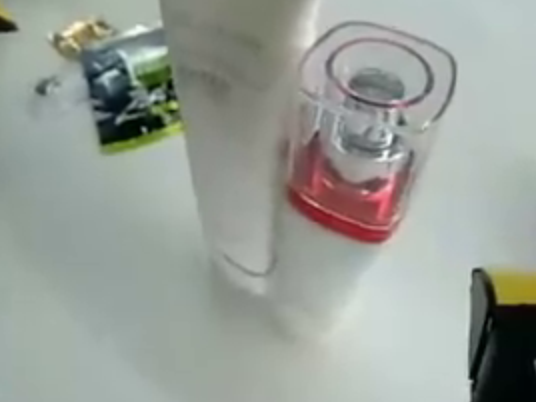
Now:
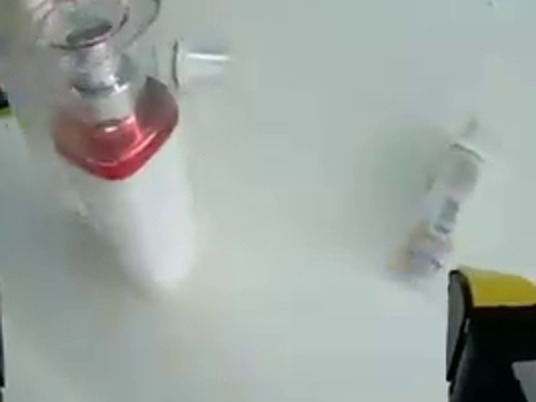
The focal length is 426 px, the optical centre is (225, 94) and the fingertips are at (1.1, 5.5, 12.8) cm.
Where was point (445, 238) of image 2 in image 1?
out of view
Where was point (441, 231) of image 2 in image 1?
out of view
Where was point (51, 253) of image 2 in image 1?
[167, 288]
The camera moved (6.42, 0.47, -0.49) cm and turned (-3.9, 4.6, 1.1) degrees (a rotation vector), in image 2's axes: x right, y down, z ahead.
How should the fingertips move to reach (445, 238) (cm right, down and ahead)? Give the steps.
In image 1: out of view, so can't triangulate
Depth ≈ 19.7 cm
Right of the camera ≈ 11.8 cm
Down from the camera ≈ 7.7 cm
From the fingertips = (right, down, depth) − fingertips = (11.8, 7.7, 19.7) − (1.1, 5.5, 12.8) = (10.7, 2.2, 6.9) cm
If I closed now, would that point be between the fingertips? no
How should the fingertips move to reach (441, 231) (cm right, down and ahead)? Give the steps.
In image 1: out of view, so can't triangulate
Depth ≈ 20.1 cm
Right of the camera ≈ 11.7 cm
Down from the camera ≈ 7.4 cm
From the fingertips = (right, down, depth) − fingertips = (11.7, 7.4, 20.1) − (1.1, 5.5, 12.8) = (10.6, 1.9, 7.3) cm
If I closed now, would that point be between the fingertips? no
